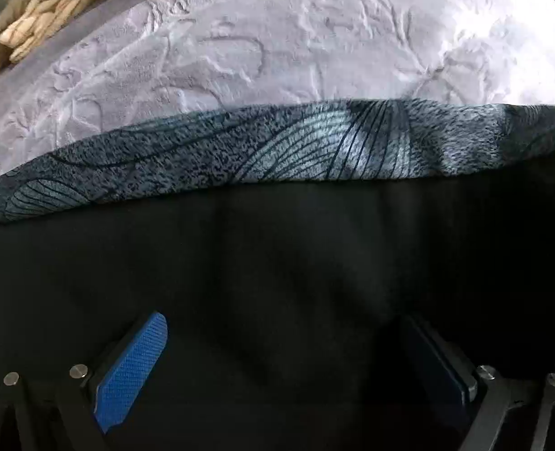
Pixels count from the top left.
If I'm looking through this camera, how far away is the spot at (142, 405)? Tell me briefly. Somewhere near 90 millimetres.
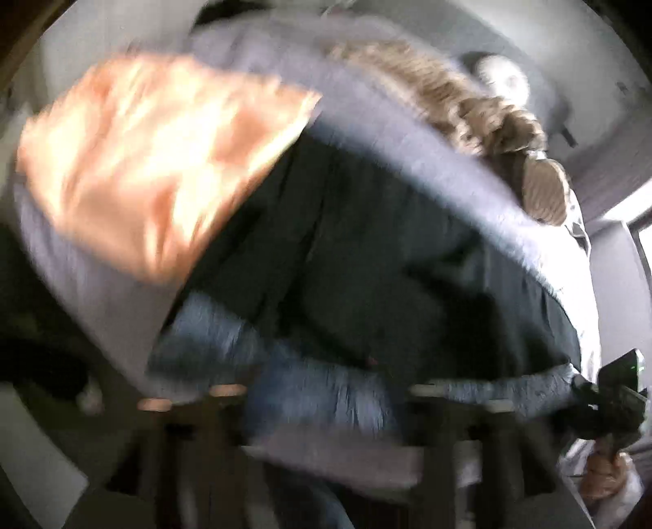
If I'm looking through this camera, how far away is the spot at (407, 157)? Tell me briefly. Somewhere near 352 millimetres.
